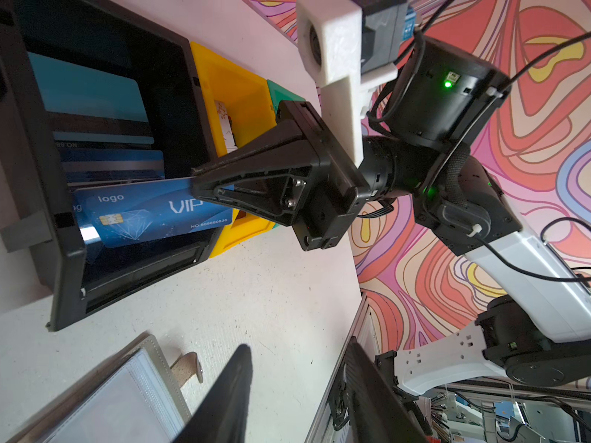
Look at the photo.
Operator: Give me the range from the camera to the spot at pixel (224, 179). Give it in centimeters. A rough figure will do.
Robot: Roughly 16 centimeters.
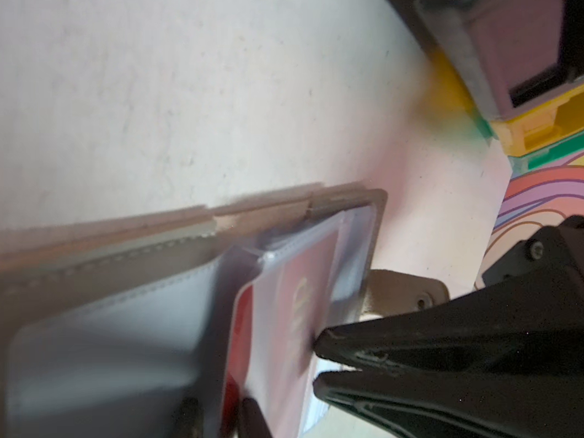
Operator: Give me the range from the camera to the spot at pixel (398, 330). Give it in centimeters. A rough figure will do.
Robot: Roughly 13 centimeters.
